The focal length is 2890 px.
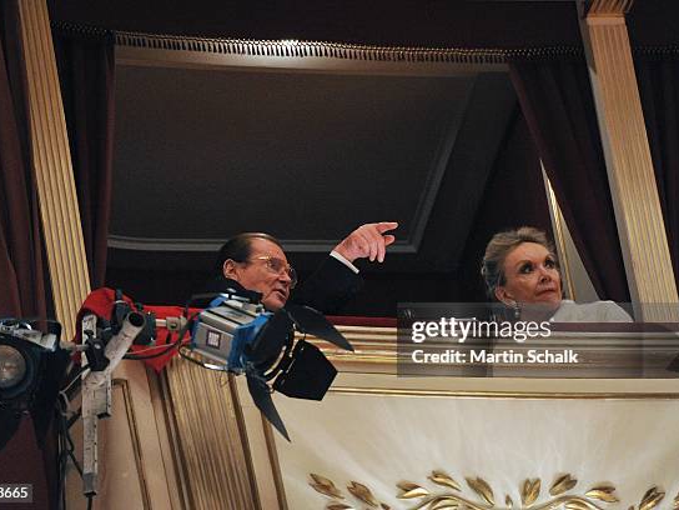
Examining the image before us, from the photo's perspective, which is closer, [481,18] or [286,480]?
[286,480]

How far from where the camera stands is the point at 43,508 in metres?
6.79

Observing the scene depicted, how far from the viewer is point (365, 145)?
12227 mm

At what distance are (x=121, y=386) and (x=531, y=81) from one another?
15.8ft

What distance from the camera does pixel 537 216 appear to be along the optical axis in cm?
1137

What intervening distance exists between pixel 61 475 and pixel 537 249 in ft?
9.42

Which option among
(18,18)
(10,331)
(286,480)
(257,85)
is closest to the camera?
(10,331)

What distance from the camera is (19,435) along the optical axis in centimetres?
699

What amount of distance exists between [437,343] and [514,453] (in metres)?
0.34

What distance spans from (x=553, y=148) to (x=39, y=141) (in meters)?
2.24

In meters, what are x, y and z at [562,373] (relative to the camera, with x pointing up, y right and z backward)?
(-0.27, 0.51, -6.58)

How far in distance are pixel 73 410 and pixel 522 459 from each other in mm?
1027

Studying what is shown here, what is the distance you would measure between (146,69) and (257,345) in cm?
585

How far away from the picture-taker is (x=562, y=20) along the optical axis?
10.7 metres

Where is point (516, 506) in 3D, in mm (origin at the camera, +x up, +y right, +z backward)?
(-546, 384, -6283)

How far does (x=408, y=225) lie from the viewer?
13.4m

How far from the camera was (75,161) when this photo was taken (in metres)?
9.72

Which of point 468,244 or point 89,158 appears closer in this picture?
point 89,158

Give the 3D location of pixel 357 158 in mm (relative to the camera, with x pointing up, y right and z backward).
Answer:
(415, 78, -12407)

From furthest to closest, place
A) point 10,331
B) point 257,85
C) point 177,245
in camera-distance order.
1. point 177,245
2. point 257,85
3. point 10,331

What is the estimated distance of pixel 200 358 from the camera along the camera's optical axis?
623 centimetres

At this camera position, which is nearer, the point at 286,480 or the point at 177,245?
the point at 286,480

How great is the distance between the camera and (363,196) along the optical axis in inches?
511
